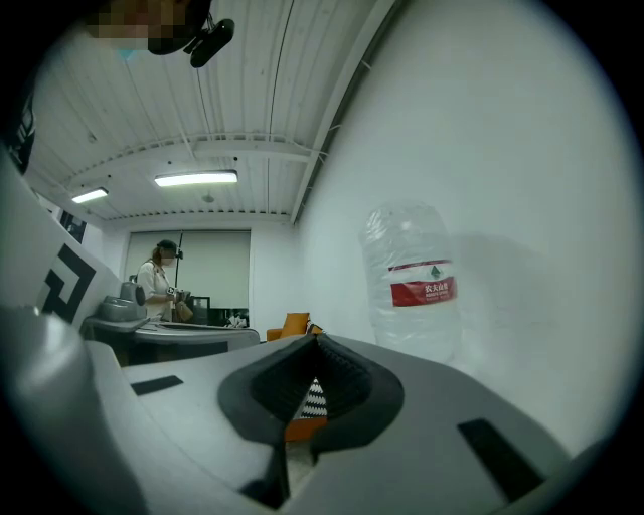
Q1. From the camera's point of view, is the bottle near 412,288 or the point at 339,287 farther away? Reply in plain English.
A1. Probably the point at 339,287.

Q2. What's the spatial distance between the bottle near 412,288 and the point at 214,288? Reply in plain English.
A2. Best guess: 3.53m.

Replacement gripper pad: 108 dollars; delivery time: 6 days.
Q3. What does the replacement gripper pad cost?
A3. The replacement gripper pad costs 108 dollars.

Q4. Depth-wise, the point at 195,265 or the point at 360,164: which comes first? Reply in plain English.
A4. The point at 360,164 is nearer.

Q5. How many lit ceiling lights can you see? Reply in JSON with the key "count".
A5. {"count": 2}

Q6. Which of the point at 311,300 and the point at 301,143 is the camera farther from? Reply in plain English.
A6. I'd go with the point at 311,300.

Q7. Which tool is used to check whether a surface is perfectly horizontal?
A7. A spirit level

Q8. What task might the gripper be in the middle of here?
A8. Possibly handling a large plastic water bottle

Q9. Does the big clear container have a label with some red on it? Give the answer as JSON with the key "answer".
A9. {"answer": "yes"}

